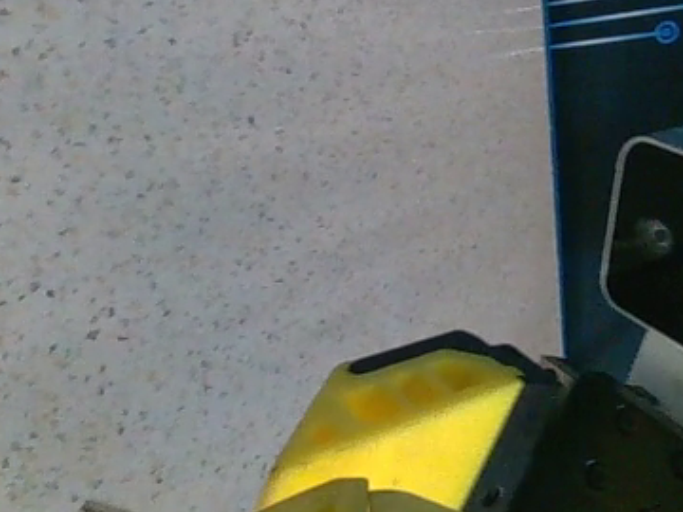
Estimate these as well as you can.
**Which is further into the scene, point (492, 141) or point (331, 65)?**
Point (492, 141)

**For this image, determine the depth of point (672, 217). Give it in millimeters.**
149 millimetres

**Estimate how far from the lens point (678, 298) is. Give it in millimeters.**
153 millimetres

